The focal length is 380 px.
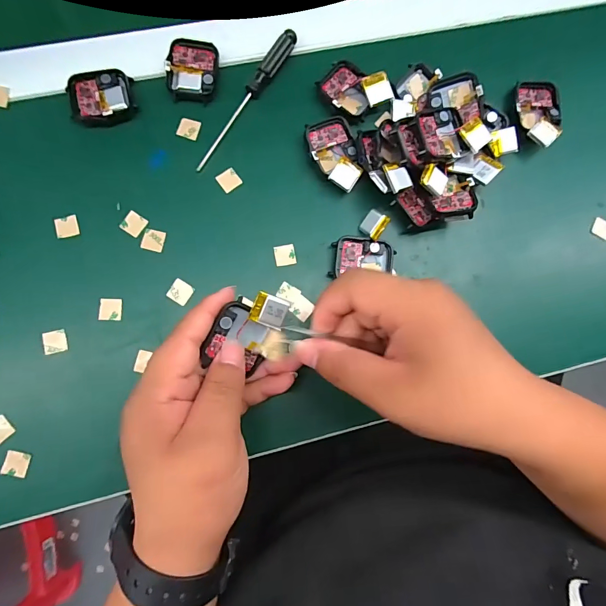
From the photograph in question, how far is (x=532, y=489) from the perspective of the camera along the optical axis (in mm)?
245

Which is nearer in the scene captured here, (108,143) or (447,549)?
(447,549)

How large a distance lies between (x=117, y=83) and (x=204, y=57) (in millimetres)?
69

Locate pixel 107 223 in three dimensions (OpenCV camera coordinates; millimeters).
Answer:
(-144, -58, 277)

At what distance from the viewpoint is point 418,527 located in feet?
0.764

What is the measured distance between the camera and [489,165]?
0.942 ft

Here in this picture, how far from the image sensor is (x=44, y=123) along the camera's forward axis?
27.8cm

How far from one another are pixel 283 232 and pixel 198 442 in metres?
0.164

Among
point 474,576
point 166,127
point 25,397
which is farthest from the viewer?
point 166,127

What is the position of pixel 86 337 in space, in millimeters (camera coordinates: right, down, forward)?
(-155, 24, 269)

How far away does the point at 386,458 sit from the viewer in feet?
0.904

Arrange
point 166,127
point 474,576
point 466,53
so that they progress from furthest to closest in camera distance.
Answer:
point 466,53 → point 166,127 → point 474,576

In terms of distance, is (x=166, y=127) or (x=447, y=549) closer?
(x=447, y=549)

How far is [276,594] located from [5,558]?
109.2cm

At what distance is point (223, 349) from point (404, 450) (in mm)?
153

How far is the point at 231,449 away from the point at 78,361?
0.148 metres

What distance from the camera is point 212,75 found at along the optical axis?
29.2 cm

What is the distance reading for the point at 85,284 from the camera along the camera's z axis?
271 millimetres

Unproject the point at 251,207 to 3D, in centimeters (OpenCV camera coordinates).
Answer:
(-3.9, -7.3, 28.9)

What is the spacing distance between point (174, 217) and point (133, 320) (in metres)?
0.082

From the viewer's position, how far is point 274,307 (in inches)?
9.03

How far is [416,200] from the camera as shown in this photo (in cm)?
28.8

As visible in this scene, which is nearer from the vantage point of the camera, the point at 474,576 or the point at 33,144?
the point at 474,576
